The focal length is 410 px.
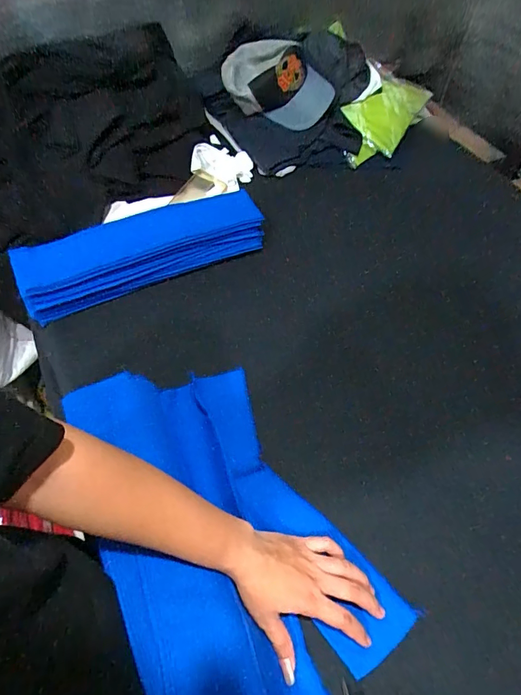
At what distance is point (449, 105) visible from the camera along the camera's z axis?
1.084 metres

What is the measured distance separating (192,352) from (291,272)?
25.9 cm

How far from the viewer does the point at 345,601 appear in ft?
1.519

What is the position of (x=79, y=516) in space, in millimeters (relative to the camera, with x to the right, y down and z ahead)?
(-164, 153, 372)

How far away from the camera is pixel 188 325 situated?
31.26 inches

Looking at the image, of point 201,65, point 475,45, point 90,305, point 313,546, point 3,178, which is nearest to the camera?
point 313,546

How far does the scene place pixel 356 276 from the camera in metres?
0.936

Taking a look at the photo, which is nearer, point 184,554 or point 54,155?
point 184,554

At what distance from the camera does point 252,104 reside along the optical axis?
34.92 inches

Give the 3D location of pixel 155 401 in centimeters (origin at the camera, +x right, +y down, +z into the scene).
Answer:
(-15.2, 7.8, 59.5)

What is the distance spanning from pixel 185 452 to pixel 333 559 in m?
0.254

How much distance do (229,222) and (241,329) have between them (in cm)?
20.7

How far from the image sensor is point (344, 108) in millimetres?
955

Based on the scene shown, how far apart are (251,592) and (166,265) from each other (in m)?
0.518

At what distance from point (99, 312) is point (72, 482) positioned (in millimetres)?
439

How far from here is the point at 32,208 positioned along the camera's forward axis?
945 millimetres

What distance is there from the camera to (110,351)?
31.97 inches

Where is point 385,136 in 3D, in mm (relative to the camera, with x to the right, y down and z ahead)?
(281, -475, 923)

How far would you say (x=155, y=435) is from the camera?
0.605 metres

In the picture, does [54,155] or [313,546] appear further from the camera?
[54,155]

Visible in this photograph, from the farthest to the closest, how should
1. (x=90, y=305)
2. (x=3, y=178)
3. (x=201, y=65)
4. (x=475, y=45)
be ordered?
(x=475, y=45) > (x=3, y=178) > (x=201, y=65) > (x=90, y=305)

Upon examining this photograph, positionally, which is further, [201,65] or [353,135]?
[353,135]

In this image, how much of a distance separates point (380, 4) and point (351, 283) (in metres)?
0.621
